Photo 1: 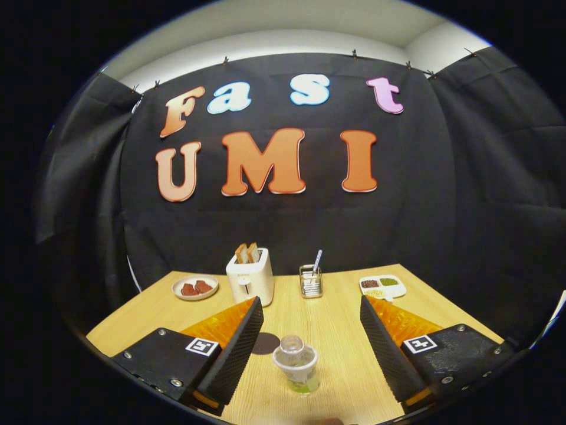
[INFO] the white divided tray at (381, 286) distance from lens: 0.525 meters.
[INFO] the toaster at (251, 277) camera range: 0.494 meters.
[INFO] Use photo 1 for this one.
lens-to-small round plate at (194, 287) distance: 0.624 meters.
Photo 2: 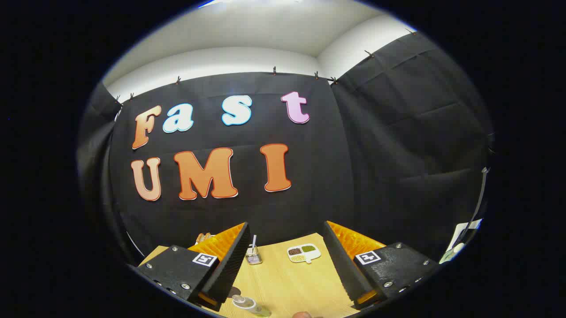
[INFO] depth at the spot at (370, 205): 0.821 meters.
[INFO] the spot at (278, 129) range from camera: 0.848 meters.
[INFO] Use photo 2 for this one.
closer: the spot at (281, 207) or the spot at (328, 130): The spot at (281, 207).
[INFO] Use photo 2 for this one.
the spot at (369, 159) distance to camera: 0.848 meters.
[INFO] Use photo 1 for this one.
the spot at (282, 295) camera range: 0.581 meters.
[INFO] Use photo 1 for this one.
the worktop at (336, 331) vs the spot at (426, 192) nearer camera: The worktop at (336, 331).
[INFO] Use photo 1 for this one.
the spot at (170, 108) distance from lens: 0.814 meters.
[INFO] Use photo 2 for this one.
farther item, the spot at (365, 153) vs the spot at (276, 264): The spot at (365, 153).
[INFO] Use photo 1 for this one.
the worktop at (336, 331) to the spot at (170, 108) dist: 1.358 meters.
